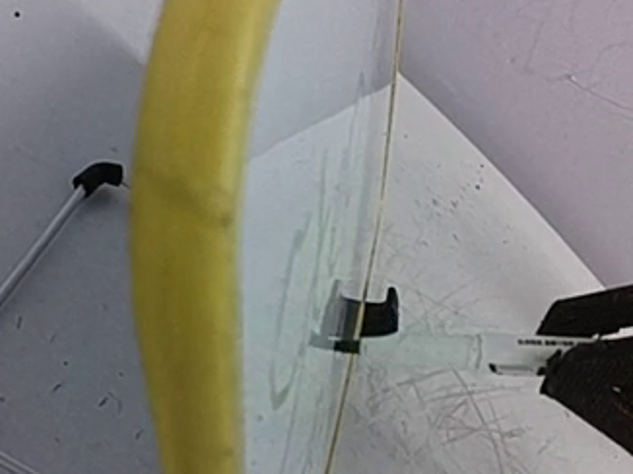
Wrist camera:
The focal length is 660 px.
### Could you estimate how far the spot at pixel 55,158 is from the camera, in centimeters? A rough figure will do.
30 centimeters or so.

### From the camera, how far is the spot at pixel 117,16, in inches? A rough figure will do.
Roughly 16 inches.

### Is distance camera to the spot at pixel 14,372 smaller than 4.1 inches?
No.

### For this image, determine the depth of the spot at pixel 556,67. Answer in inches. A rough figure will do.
24 inches.

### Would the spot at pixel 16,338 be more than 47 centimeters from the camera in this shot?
No.

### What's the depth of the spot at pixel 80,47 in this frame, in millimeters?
Estimated at 373 millimeters.

